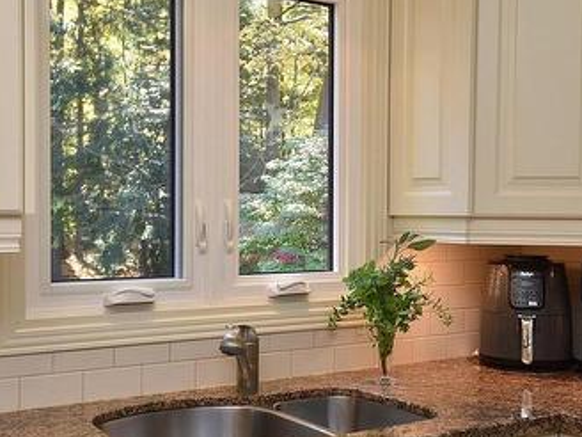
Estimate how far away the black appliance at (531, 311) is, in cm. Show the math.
Edges: (526, 254), (526, 369)
Real size ≈ 33.4 cm
Size in the image = 369 - 254 = 115 px
Focal length ≈ 790 px
Depth = focal length × real size / size in the image = 790 × 33.4 / 115 = 229.4 cm
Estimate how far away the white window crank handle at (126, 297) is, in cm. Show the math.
Edges: (103, 299), (155, 295)
Real size ≈ 13.2 cm
Size in the image = √((155 - 103)² + (299 - 295)²) = 52 px
Depth = focal length × real size / size in the image = 790 × 13.2 / 52 = 200.5 cm
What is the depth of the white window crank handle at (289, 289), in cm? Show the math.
Edges: (267, 290), (310, 288)
Real size ≈ 12.0 cm
Size in the image = √((310 - 267)² + (290 - 288)²) = 43 px
Depth = focal length × real size / size in the image = 790 × 12.0 / 43 = 220.5 cm
